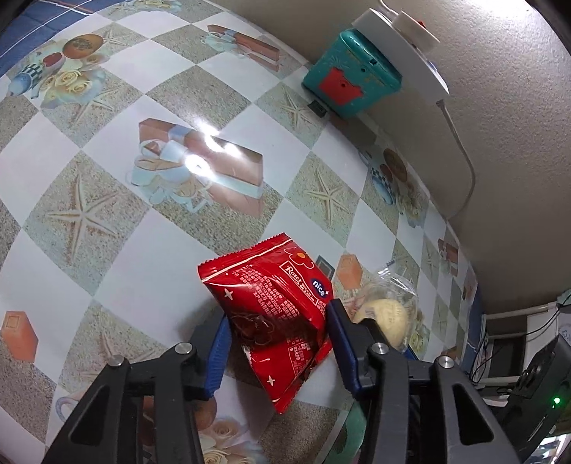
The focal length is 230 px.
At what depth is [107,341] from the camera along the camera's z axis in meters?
0.086

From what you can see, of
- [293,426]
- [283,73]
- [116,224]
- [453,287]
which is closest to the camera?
[116,224]

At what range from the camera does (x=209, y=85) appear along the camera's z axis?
0.159 m

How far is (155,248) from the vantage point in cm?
11.4

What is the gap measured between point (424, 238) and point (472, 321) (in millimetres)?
338

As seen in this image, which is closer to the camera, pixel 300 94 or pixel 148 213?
pixel 148 213

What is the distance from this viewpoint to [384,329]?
14.3cm

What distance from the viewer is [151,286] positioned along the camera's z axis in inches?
4.26

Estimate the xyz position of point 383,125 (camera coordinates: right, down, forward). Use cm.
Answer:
(14.0, -15.4, 29.0)

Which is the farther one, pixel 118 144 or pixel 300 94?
pixel 300 94

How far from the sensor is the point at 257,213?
0.155 meters

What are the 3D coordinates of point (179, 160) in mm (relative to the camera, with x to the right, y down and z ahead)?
(-67, -46, 133)

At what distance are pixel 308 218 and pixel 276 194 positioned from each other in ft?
0.102

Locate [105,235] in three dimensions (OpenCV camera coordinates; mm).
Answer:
(-98, 1, 99)

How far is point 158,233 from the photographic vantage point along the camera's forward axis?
0.384 ft

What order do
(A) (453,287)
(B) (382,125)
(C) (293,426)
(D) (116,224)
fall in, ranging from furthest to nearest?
(A) (453,287) > (B) (382,125) > (C) (293,426) > (D) (116,224)

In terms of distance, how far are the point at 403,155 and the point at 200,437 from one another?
1.312ft

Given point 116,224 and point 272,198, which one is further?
point 272,198

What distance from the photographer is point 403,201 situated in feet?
0.912

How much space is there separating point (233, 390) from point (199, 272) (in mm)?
79

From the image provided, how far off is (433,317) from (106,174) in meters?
0.384

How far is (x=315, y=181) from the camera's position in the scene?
0.192 m

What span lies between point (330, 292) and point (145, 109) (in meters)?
0.173
